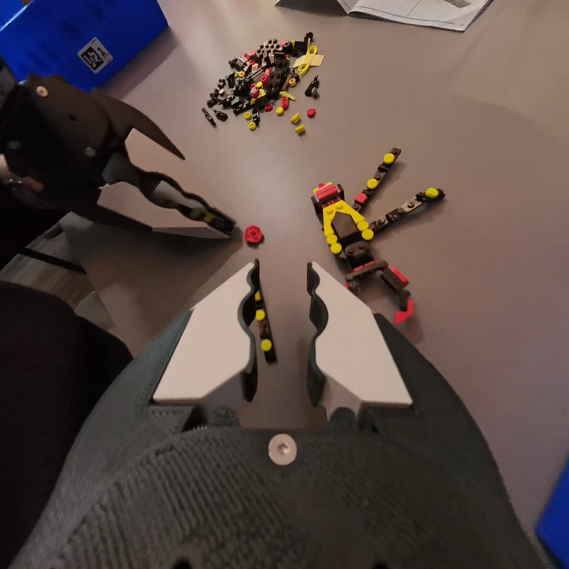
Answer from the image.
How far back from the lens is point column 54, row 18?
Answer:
About 33.3 centimeters.
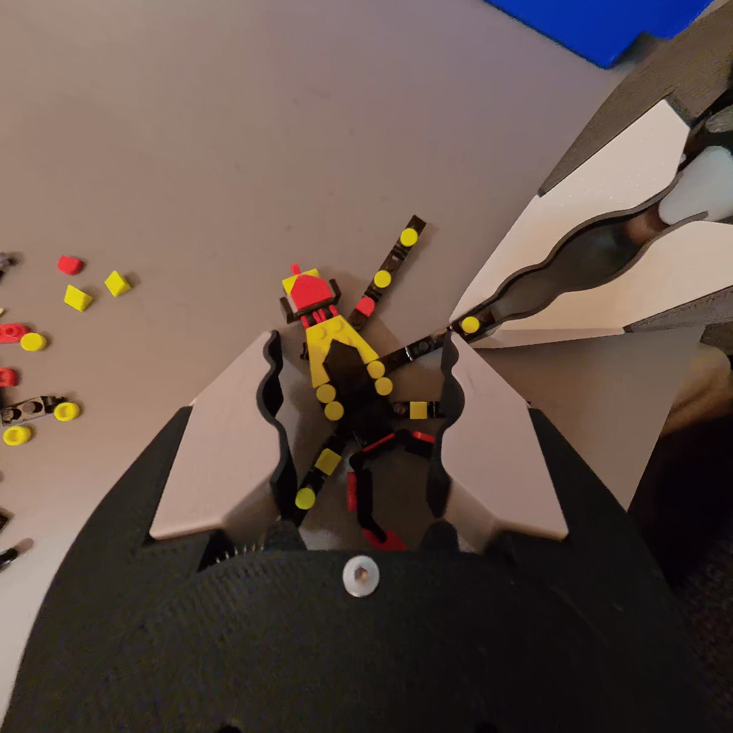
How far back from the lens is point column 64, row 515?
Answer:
About 12.8 centimeters.
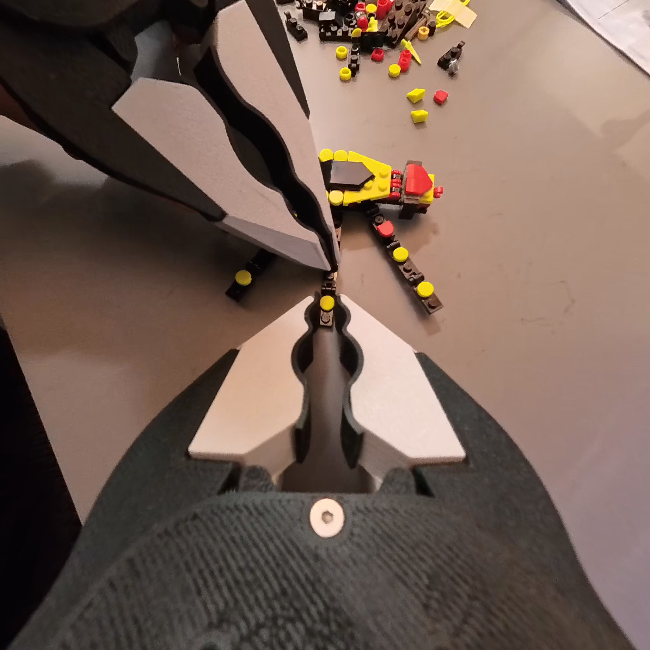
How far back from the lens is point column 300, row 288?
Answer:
About 16.1 centimeters.
